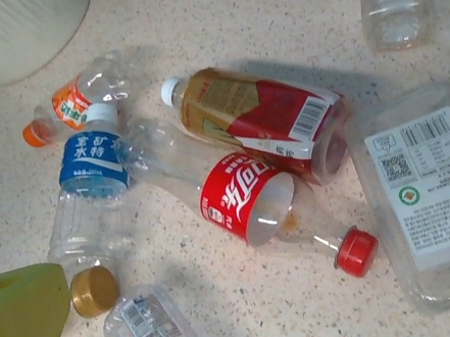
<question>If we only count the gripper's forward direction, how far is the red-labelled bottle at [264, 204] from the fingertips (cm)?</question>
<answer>Approximately 16.3 cm</answer>
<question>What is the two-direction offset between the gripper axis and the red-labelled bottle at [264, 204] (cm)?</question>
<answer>Right: 0.2 cm and down: 9.7 cm</answer>
